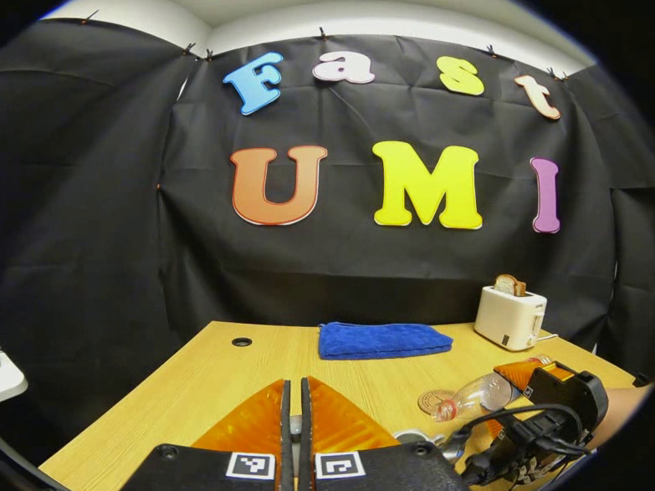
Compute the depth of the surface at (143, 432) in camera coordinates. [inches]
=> Approx. 8.2 inches
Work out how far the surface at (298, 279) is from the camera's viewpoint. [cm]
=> Approx. 74.8 centimetres
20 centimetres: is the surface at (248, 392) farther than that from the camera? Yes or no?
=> Yes
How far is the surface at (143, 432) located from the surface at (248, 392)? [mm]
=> Approx. 204 millimetres
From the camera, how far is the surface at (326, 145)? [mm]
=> Approx. 783 millimetres
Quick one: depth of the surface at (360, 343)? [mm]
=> Approx. 575 millimetres
